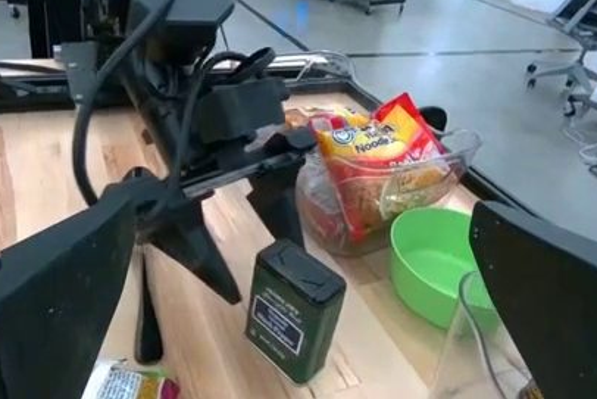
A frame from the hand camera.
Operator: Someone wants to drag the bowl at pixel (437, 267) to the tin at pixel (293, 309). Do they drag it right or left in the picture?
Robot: Left
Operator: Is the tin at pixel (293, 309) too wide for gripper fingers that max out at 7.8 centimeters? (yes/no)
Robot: No
